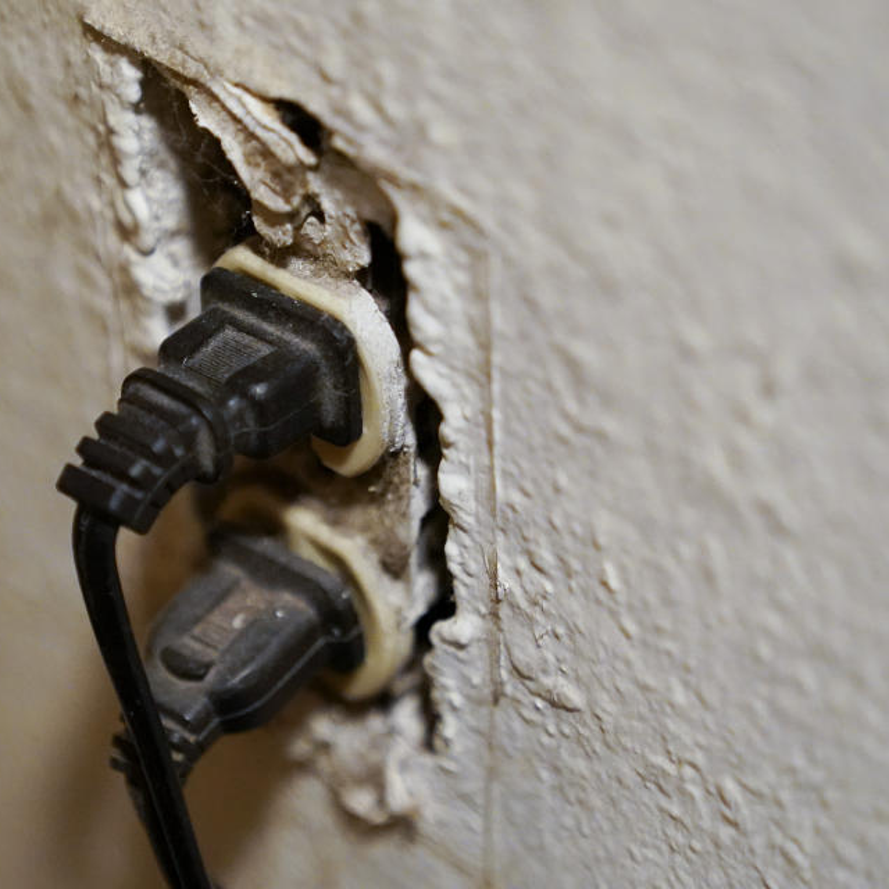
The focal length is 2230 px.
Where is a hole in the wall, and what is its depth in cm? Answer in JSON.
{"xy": [302, 471], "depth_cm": 32.8}
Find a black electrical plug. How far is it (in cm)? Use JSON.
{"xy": [239, 650], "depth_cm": 32.7}
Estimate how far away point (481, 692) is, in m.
0.317
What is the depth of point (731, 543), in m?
0.266
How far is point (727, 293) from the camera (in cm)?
25.0
